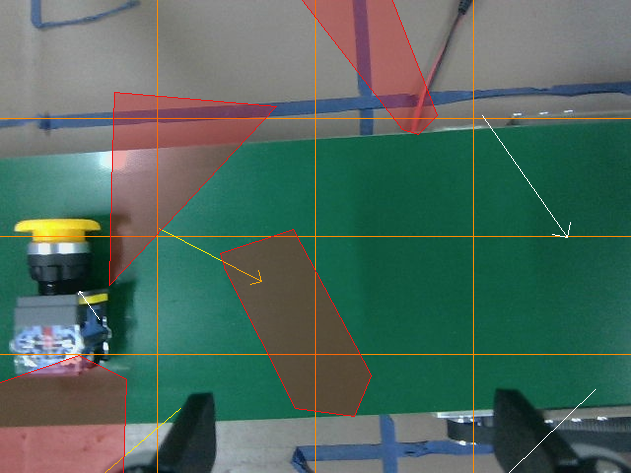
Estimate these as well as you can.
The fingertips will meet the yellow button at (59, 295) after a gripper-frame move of 143 mm to the left, 19 mm up and 75 mm forward.
